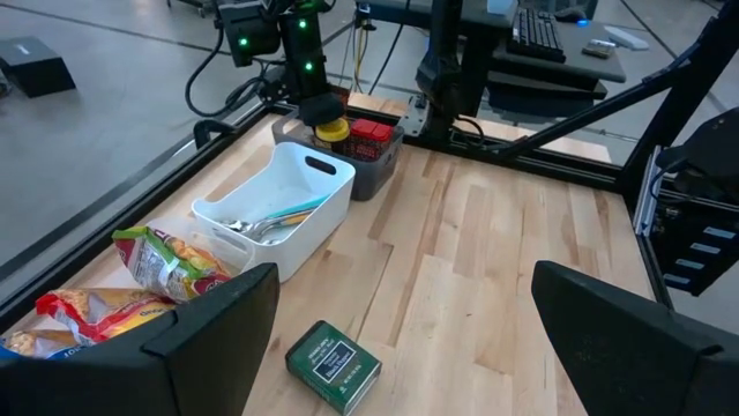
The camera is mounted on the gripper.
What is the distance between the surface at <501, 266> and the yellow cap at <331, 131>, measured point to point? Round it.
Approx. 0.3 meters.
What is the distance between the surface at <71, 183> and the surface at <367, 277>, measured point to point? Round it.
Approx. 2.1 meters.
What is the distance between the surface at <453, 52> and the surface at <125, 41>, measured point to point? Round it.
Approx. 3.9 meters.
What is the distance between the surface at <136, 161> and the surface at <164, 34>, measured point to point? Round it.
Approx. 2.2 meters.
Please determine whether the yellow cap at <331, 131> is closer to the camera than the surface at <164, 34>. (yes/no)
Yes.
